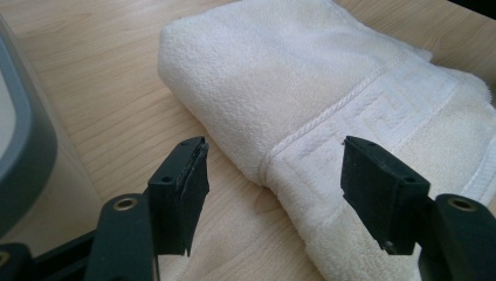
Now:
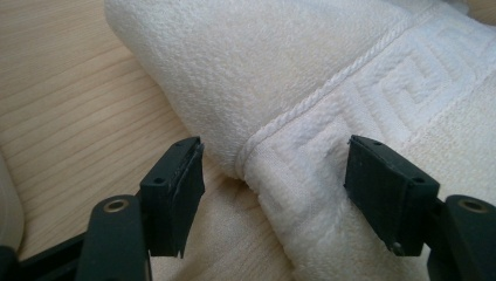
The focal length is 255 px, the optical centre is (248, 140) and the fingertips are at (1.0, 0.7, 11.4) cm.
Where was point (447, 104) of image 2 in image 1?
[412, 129]
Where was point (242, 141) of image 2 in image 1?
[263, 155]
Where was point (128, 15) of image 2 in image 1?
[177, 71]
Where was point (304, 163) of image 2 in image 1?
[306, 169]
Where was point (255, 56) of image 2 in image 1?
[269, 96]
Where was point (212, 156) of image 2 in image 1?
[242, 168]
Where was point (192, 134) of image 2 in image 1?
[226, 153]
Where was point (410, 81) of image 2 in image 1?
[383, 113]
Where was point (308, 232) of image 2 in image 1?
[311, 220]
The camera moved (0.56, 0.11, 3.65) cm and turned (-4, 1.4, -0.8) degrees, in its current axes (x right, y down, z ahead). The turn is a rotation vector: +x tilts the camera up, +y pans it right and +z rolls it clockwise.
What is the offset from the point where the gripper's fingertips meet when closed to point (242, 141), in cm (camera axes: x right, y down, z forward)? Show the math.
In image 1: (263, 155)
Lens distortion: small, but there's too little parallax to triangulate reliably
Depth by eye ≈ 8.9 cm
Right of the camera = (x - centre x) * depth / focal length = (242 - 248) * 8.9 / 255 = -0.2 cm
Down from the camera = (y - centre y) * depth / focal length = (141 - 140) * 8.9 / 255 = 0.0 cm
Offset = (right, down, depth) - fingertips = (-0.2, 0.0, 8.9) - (1.0, 0.7, 11.4) = (-1.2, -0.7, -2.5) cm
Between the fingers? maybe
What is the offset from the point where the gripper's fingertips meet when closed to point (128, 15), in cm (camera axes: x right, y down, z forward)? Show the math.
In image 1: (177, 71)
Lens distortion: small
Corrected for the turn = (177, 71) rotated by (4, -1.4, 0.8) degrees = (170, 50)
Parallax in x = 170 - 128 = 42 px
Pixels from centre = 170 - 248 = -78 px
Depth = (focal length * move right - pixels from centre * move ahead) / parallax = (255 * 0.56 - (-78) * 3.65) / 42 = (142.8 - (-284.7)) / 42 = 427.5 / 42 = 10.2 cm
Right of the camera = (x - centre x) * depth / focal length = (128 - 248) * 10.2 / 255 = -4.8 cm
Down from the camera = (y - centre y) * depth / focal length = (15 - 140) * 10.2 / 255 = -5.0 cm
Offset = (right, down, depth) - fingertips = (-4.8, -5.0, 10.2) - (1.0, 0.7, 11.4) = (-5.8, -5.7, -1.2) cm
Between the fingers? no
